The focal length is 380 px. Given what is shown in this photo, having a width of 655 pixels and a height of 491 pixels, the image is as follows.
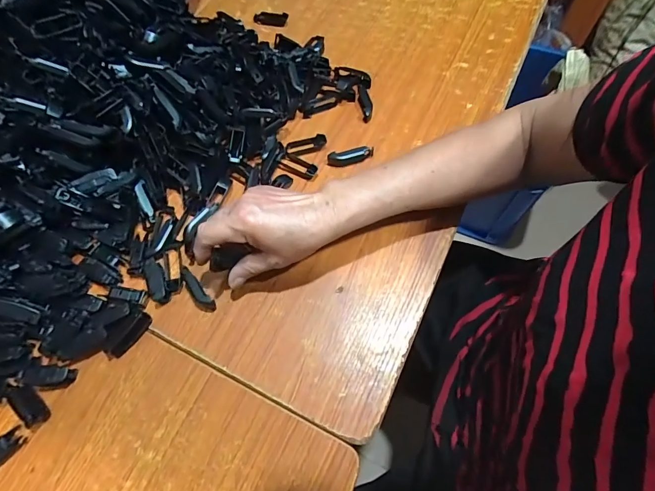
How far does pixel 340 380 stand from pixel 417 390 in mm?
555

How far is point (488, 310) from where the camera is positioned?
1.489 ft

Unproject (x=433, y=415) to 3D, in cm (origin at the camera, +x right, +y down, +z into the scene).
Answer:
(12.4, 19.8, 44.5)

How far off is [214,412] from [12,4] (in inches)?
20.56

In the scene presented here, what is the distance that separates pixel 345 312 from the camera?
38.3 centimetres

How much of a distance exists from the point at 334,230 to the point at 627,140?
22.7cm

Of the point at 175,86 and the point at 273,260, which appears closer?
the point at 273,260

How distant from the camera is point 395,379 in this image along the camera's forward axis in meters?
0.352

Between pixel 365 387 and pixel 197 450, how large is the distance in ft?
0.522

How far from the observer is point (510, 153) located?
0.356 metres

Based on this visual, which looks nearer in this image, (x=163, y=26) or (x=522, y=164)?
(x=522, y=164)

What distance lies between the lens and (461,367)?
449 millimetres

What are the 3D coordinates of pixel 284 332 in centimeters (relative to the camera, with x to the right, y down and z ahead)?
(-4.2, 8.6, 37.7)

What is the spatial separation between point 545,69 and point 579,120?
721 mm

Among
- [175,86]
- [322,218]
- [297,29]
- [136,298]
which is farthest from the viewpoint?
[297,29]

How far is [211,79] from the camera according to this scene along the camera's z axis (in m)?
0.443

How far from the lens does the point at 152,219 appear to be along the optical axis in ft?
1.421

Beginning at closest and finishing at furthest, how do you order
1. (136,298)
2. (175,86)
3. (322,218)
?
(322,218)
(136,298)
(175,86)

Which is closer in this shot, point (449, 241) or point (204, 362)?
point (204, 362)

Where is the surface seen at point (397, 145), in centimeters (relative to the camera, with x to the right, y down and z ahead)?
(8.7, -12.5, 46.7)

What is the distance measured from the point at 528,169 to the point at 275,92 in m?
0.309

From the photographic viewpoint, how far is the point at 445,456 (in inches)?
16.31

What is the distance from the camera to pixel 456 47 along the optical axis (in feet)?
1.750
